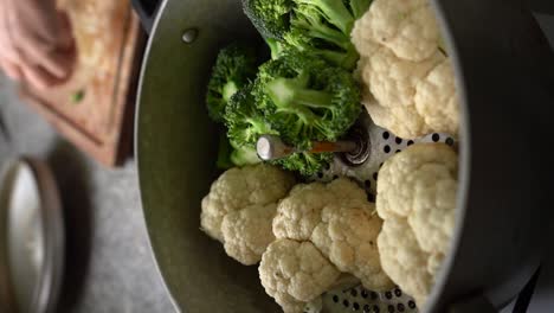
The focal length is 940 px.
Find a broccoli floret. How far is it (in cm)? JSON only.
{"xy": [307, 98], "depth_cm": 54.2}
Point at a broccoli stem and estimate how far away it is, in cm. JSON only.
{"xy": [297, 96], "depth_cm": 54.3}
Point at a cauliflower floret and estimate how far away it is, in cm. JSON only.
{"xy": [417, 215], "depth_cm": 48.9}
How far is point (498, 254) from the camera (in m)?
0.462
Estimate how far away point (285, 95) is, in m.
0.544
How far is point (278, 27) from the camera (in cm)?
58.6
